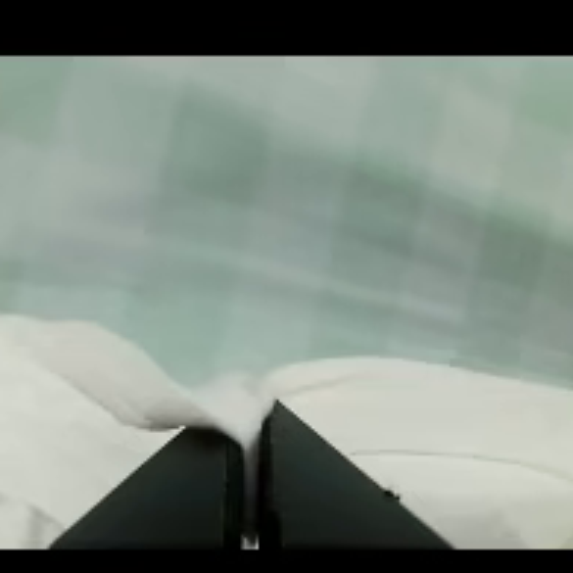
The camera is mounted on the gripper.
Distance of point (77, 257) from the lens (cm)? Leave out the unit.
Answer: 24.8
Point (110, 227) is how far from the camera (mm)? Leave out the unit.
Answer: 252
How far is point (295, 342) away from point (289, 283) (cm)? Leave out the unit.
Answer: 2.5
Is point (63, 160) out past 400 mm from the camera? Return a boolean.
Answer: false
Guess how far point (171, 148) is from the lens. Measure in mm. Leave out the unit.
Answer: 261
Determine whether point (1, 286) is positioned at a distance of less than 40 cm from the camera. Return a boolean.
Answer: true
